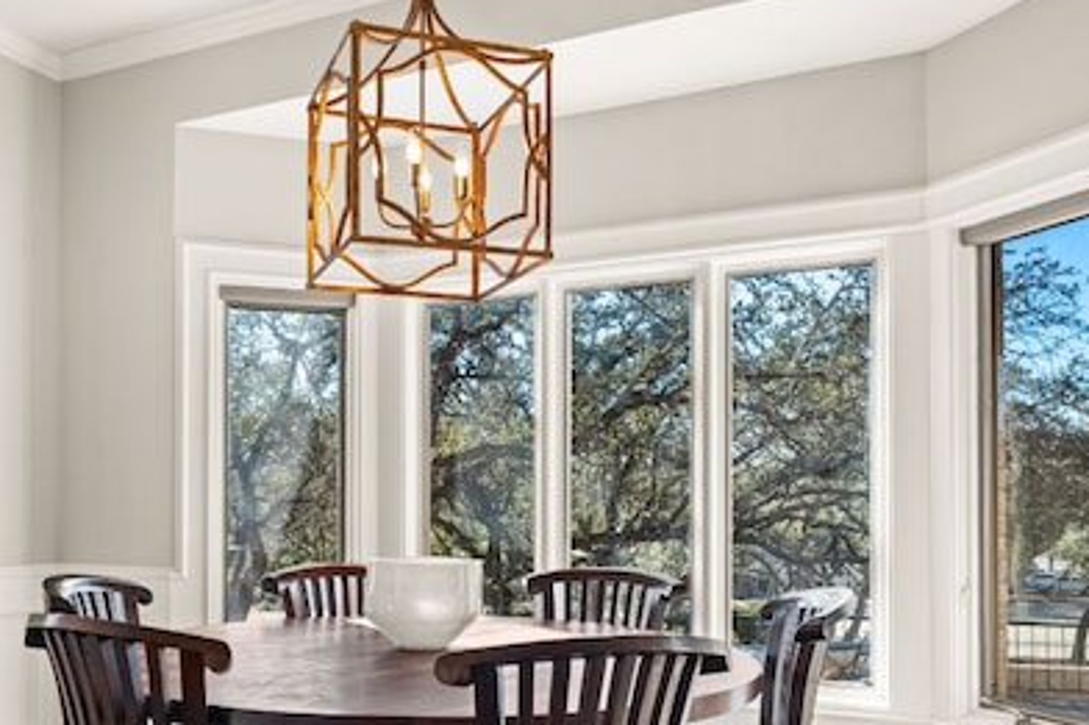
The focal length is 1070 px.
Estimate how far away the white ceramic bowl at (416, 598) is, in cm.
255.3
